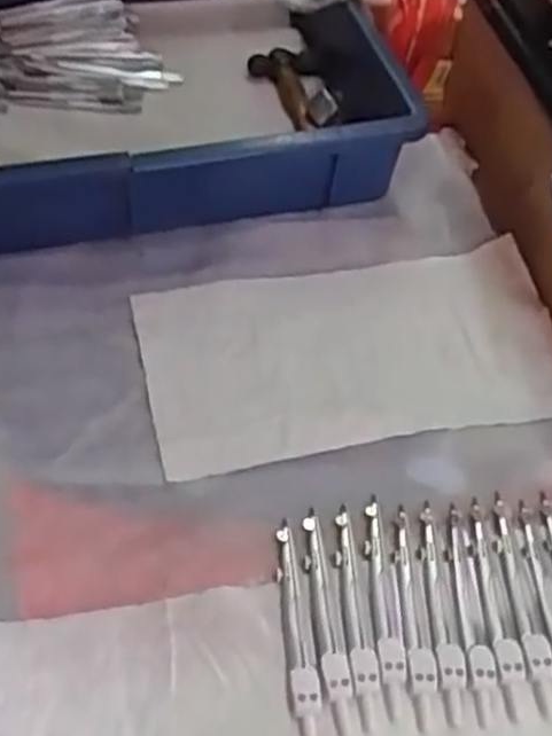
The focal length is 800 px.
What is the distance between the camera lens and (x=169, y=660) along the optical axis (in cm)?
40.1

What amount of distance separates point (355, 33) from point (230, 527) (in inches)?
18.26

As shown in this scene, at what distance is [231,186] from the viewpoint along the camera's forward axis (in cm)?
59.7

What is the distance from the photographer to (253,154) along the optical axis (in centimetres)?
56.9

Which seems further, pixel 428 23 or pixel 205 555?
pixel 428 23

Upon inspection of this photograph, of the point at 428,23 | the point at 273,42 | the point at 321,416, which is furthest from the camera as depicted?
the point at 273,42

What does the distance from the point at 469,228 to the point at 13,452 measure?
0.369 meters

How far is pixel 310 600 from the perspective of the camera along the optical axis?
0.434 m

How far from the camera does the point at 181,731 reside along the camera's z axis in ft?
1.226

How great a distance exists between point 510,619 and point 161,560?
7.68 inches

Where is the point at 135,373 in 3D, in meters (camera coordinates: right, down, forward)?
(-0.091, 0.004, 0.523)

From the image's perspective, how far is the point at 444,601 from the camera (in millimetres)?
434

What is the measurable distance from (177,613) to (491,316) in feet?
1.006

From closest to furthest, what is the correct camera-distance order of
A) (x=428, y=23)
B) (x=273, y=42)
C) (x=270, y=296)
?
1. (x=270, y=296)
2. (x=428, y=23)
3. (x=273, y=42)

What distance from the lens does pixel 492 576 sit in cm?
44.6

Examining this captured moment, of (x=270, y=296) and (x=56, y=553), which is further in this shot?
(x=270, y=296)

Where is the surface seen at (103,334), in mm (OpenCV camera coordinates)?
(-116, -21, 546)

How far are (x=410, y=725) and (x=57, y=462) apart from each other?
0.828ft

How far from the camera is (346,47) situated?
0.741 meters

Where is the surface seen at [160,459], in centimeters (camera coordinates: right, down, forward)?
(-7.0, 5.6, 48.2)

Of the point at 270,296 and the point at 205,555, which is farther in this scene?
the point at 270,296

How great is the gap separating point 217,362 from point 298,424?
0.234ft

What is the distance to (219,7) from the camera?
2.546 feet
